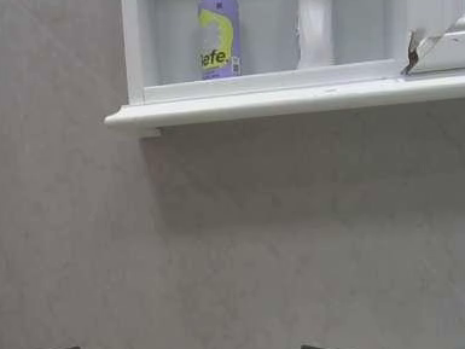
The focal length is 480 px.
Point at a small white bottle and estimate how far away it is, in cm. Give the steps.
Location: (319, 28)
Edge pixels: (299, 9), (331, 9)
Apparent size = 331 - 299 = 32 px
Physical size ≈ 3.3 cm
Depth = focal length · physical size / apparent size = 480 · 3.3 / 32 = 49.5 cm
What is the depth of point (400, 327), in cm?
56.7
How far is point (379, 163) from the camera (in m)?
0.548
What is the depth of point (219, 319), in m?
0.614
